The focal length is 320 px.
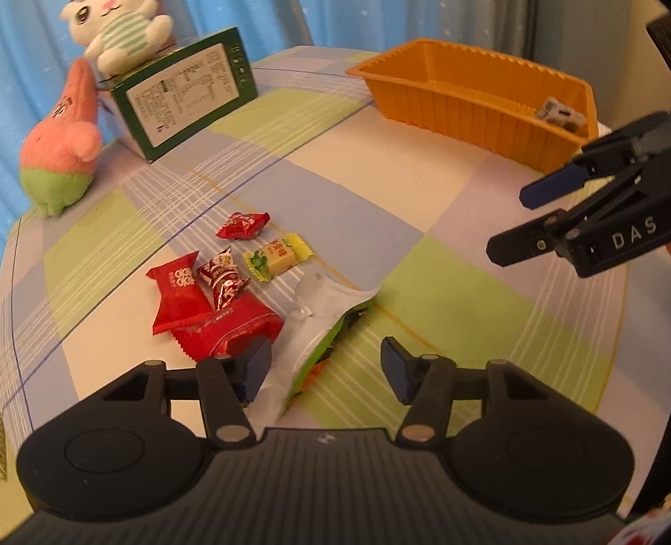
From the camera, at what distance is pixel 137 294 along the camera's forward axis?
228mm

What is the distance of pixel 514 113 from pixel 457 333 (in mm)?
194

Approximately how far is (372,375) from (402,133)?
0.26 m

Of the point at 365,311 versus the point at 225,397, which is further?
the point at 365,311

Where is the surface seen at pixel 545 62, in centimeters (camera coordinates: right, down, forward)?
(82.6, -80.2, 81.9)

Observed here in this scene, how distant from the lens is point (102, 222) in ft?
0.98

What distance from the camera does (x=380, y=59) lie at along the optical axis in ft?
1.05

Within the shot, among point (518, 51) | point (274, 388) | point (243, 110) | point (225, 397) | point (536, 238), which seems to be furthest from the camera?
point (518, 51)

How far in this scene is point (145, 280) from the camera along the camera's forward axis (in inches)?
9.32

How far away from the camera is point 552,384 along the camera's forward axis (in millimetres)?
151

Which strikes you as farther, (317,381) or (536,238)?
(317,381)

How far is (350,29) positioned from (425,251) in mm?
825

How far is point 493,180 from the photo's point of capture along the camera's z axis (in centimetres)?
25.9

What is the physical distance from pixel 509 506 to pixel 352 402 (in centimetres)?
13.5

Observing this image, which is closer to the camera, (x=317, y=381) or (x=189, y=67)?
(x=317, y=381)

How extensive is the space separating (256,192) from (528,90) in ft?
1.26

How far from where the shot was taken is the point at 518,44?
0.88 metres

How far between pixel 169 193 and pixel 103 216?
0.331ft

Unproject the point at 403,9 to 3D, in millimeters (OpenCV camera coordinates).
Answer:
(221, -818, 718)

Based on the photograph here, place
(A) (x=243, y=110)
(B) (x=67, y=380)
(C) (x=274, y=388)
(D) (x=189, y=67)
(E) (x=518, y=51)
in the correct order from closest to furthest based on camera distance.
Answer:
(C) (x=274, y=388)
(B) (x=67, y=380)
(D) (x=189, y=67)
(A) (x=243, y=110)
(E) (x=518, y=51)

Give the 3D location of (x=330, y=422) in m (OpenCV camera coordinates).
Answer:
(-0.002, 0.082, 0.160)

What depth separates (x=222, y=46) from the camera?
1.108ft

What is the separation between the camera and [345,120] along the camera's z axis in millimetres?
346
